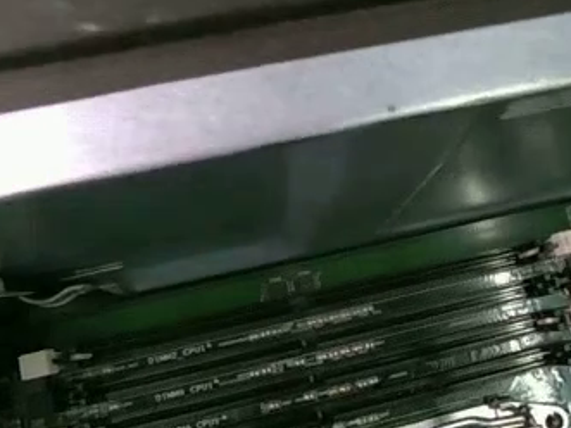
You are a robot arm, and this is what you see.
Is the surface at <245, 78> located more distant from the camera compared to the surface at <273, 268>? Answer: No
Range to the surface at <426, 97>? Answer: 5.5 cm
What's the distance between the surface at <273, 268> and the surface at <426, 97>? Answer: 14.8 cm
